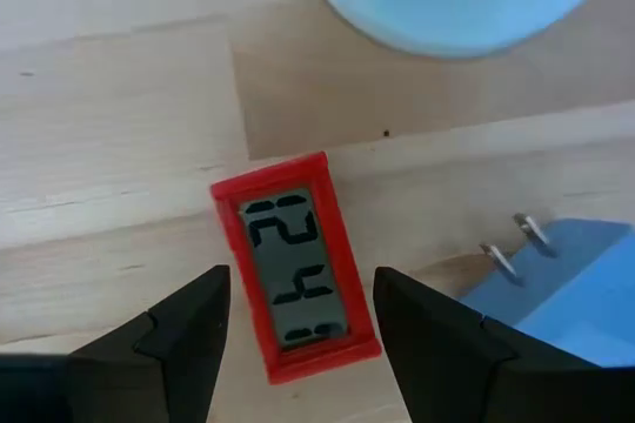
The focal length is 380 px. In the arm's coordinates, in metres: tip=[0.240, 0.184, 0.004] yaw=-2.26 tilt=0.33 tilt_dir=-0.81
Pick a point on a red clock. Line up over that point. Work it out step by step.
Red clock: at (296, 282)
Going straight down, the gripper lands at: (299, 278)
Gap right in the image ≈ -0.001 m
Gap up in the image ≈ -0.002 m
Image right, in the arm's axes = (cos(yaw), sin(yaw)) = (cos(-2.26), sin(-2.26)) = (-0.636, -0.772)
Image up, in the arm's axes = (-sin(yaw), cos(yaw)) = (0.772, -0.636)
Move = gap right · image right + gap up · image up = -0.001 · (-0.636, -0.772) + (-0.002) · (0.772, -0.636) = (-0.001, 0.002) m
Target = tip + move = (0.240, 0.184) + (-0.001, 0.002) = (0.239, 0.186) m
Distance to move = √((-0.001)² + 0.002²) = 0.002 m
Already lined up (within 0.02 m)? 0.002 < 0.02, so yes
